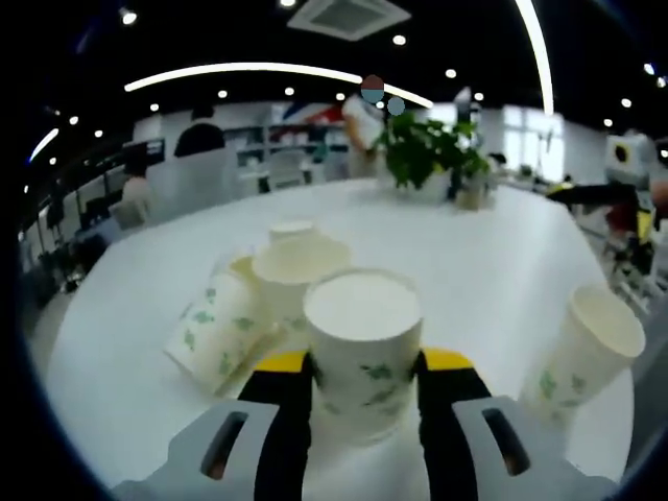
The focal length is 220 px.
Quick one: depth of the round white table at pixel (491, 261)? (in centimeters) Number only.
31.7

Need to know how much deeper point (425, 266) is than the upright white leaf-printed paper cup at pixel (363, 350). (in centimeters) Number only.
23.5

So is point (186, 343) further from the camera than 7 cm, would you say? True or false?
True.

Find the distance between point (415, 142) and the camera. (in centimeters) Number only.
54.1

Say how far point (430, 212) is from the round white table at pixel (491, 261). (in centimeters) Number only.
29.5

